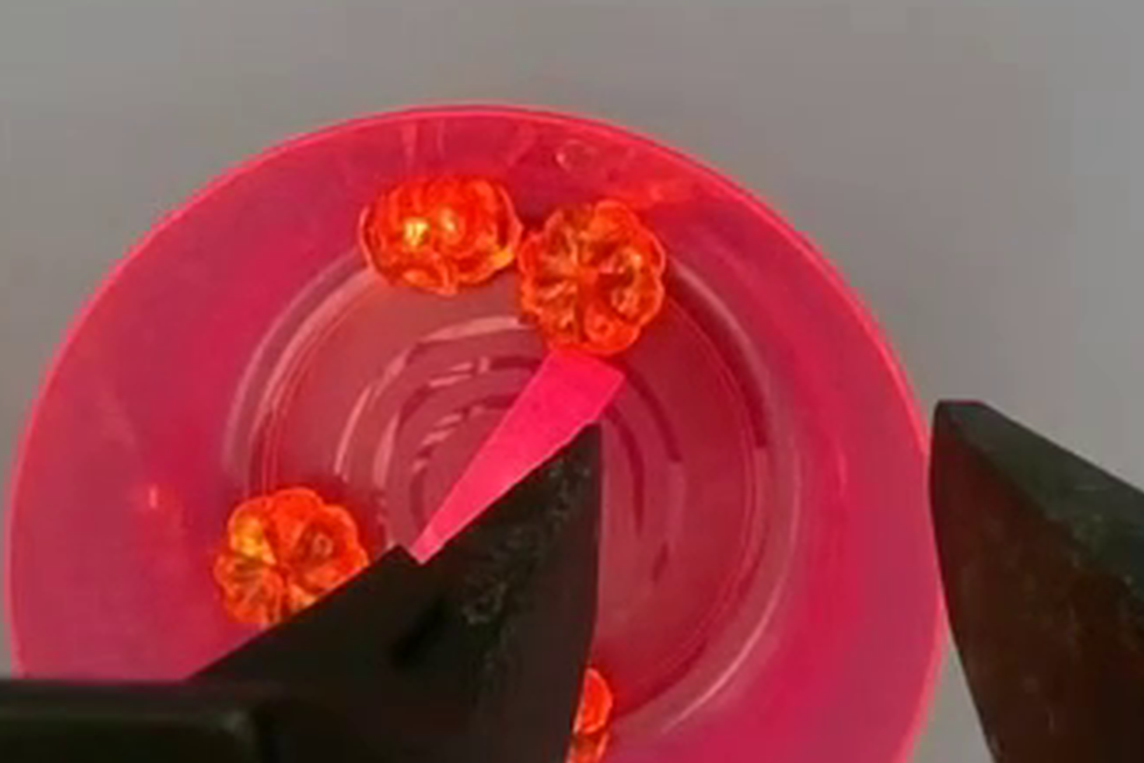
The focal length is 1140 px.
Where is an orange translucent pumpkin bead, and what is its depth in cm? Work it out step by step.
Location: (295, 554)
Edges: (219, 582), (350, 516)
Size in the image = sqrt((350 - 219)^2 + (582 - 516)^2) = 147 px
True size: about 2.2 cm
Depth = focal length * true size / size in the image = 1140 * 2.2 / 147 = 17.1 cm
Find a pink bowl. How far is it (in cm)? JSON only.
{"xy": [257, 372], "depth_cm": 18.0}
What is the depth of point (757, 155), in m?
0.187
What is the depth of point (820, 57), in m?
0.186
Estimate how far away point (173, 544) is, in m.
0.173
